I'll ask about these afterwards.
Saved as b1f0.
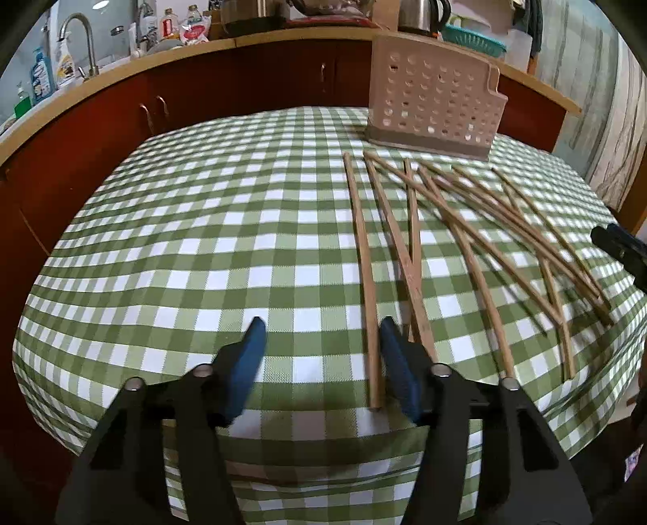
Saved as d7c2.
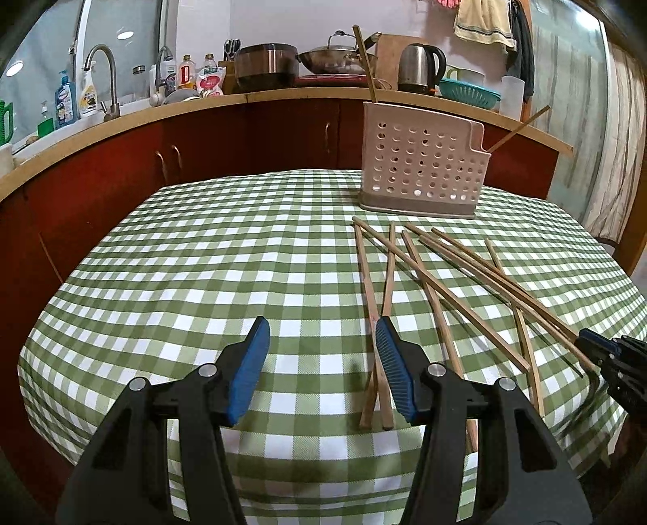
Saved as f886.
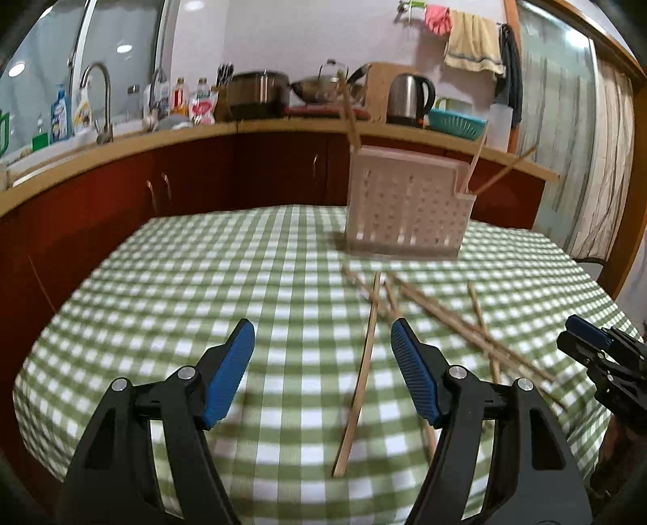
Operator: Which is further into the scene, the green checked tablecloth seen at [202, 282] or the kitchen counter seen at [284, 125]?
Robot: The kitchen counter.
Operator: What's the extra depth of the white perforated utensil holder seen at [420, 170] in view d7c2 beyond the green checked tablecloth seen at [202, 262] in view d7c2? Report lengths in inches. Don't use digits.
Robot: Two inches.
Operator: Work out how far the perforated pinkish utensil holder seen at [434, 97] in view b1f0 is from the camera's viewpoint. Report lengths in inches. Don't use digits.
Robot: Nine inches.
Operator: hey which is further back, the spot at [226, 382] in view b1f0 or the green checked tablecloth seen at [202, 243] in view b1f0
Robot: The green checked tablecloth seen at [202, 243] in view b1f0.
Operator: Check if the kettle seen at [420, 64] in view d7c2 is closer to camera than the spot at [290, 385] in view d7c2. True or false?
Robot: False.
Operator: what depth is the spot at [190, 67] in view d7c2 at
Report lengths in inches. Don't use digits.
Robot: Thirty inches.
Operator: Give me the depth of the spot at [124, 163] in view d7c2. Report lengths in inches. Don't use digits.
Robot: Sixteen inches.
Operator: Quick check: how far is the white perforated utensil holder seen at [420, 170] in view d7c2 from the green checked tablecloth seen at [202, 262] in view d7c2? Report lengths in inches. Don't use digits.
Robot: Eleven inches.
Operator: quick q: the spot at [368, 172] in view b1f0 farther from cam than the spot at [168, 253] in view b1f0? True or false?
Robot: True.
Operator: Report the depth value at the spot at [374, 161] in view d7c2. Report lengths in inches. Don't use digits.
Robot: Twelve inches.
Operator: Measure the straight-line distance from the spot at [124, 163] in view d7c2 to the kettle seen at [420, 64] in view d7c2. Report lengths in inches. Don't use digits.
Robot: Thirty-nine inches.
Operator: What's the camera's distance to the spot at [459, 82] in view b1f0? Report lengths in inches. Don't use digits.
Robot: Eight inches.
